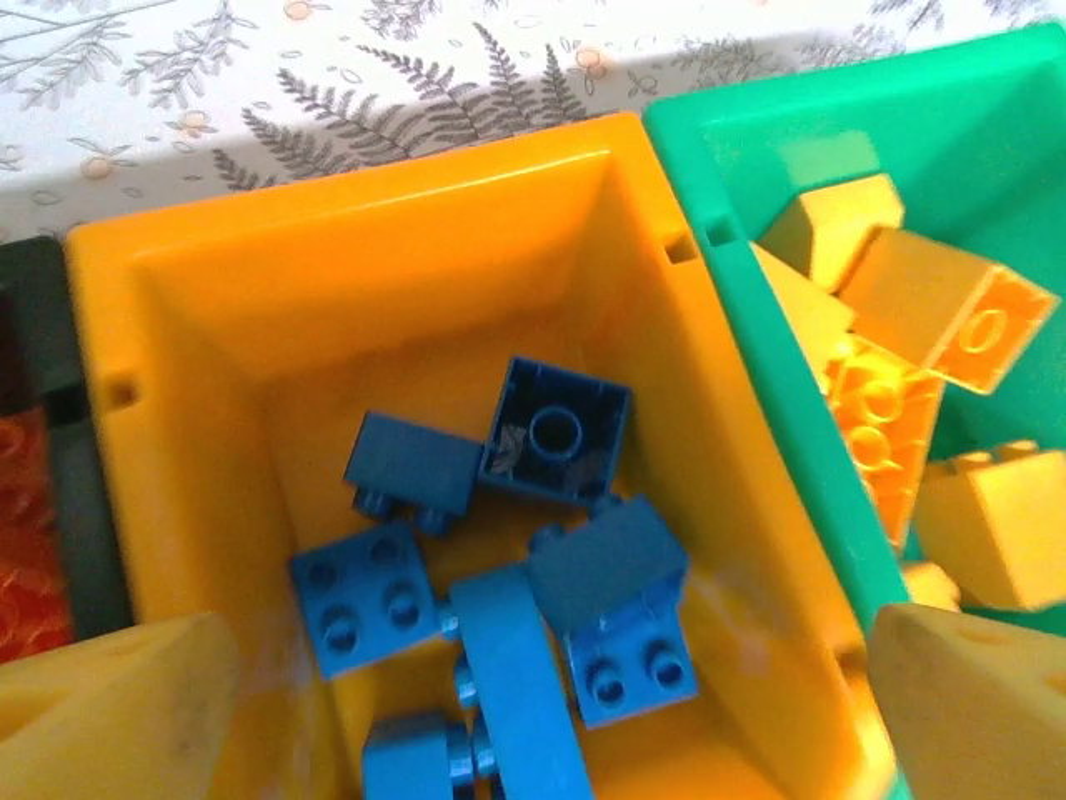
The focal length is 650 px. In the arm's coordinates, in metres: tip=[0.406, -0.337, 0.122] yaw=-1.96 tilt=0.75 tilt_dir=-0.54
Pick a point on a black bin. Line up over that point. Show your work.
Black bin: at (34, 334)
Spot straight below the gripper: (511, 622)
Error right in the picture ≈ -0.092 m
Error up in the picture ≈ 0.052 m
Picture right, in the arm's axes = (cos(yaw), sin(yaw)) = (cos(-1.96), sin(-1.96)) = (-0.379, -0.925)
Picture up, in the arm's axes = (-sin(yaw), cos(yaw)) = (0.925, -0.379)
Move = error right × picture right + error up × picture up = -0.092 × (-0.379, -0.925) + 0.052 × (0.925, -0.379) = (0.083, 0.065) m
Target = tip + move = (0.406, -0.337) + (0.083, 0.065) = (0.489, -0.272) m
Distance to move = √(0.083² + 0.065²) = 0.105 m
Lined up already (within 0.02 m)? 0.105 ≥ 0.02, so no
